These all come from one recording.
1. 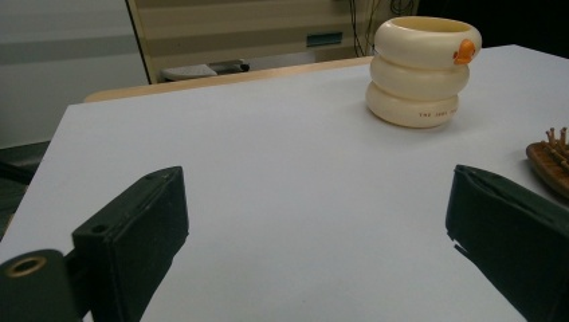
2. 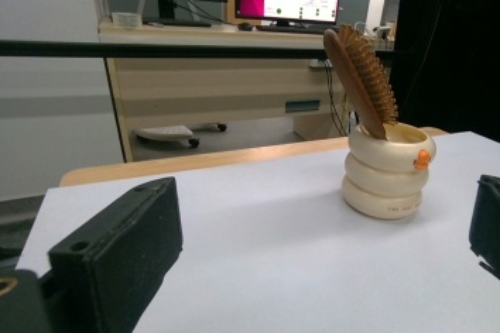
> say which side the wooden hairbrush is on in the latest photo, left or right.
Right
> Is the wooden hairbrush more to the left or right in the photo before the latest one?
Right
